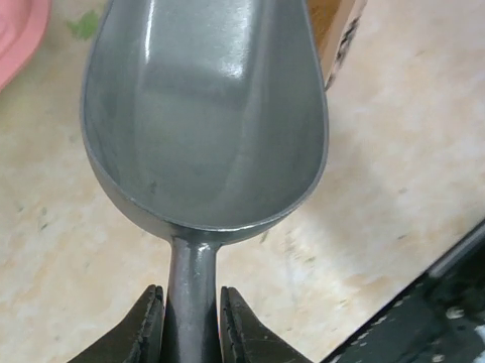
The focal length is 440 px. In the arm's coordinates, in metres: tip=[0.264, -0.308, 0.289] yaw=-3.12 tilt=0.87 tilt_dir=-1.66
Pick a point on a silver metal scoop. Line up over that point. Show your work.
Silver metal scoop: at (203, 115)
Spot straight below the gripper: (193, 298)
Error right in the image ~ 0.005 m
Error up in the image ~ 0.068 m
Image right, in the arm's axes = (cos(yaw), sin(yaw)) = (cos(-3.12), sin(-3.12)) = (-1.000, -0.022)
Image up, in the arm's axes = (-sin(yaw), cos(yaw)) = (0.022, -1.000)
Move = error right * image right + error up * image up = 0.005 * (-1.000, -0.022) + 0.068 * (0.022, -1.000) = (-0.004, -0.068) m
New position = tip + move = (0.264, -0.308) + (-0.004, -0.068) = (0.260, -0.376) m
Distance to move = sqrt((-0.004)**2 + (-0.068)**2) = 0.068 m
Lined up already (within 0.02 m)? 0.068 >= 0.02, so no
